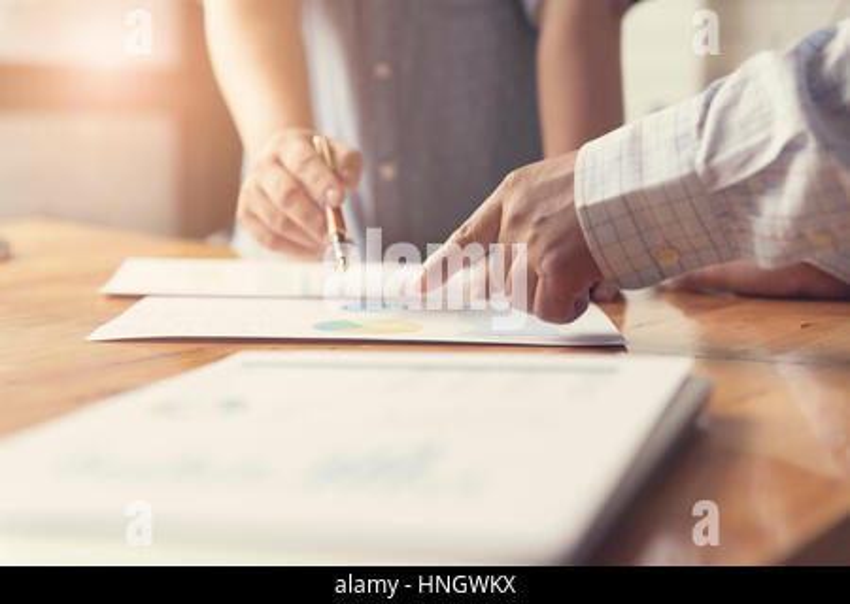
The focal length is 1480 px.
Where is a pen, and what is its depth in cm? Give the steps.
Position in the image: (333, 212)
Edges: (320, 134), (342, 270)
Apparent size = √((342 - 320)² + (270 - 134)²) = 138 px
True size ≈ 9.6 cm
Distance from the camera = focal length × true size / apparent size = 1480 × 9.6 / 138 = 103.0 cm
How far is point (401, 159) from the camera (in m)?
1.368
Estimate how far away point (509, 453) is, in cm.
57.3
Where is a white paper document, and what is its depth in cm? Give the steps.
Position in the image: (346, 323)
Edges: (101, 327), (622, 338)
Apparent size = √((622 - 101)² + (338 - 327)²) = 521 px
True size ≈ 30.6 cm
Distance from the camera = focal length × true size / apparent size = 1480 × 30.6 / 521 = 86.9 cm
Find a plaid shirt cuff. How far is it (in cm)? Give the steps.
Position in the image: (648, 201)
Edges: (645, 117), (652, 284)
Apparent size = √((652 - 645)² + (284 - 117)²) = 167 px
True size ≈ 9.1 cm
Distance from the camera = focal length × true size / apparent size = 1480 × 9.1 / 167 = 80.6 cm
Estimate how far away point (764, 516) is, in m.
0.580
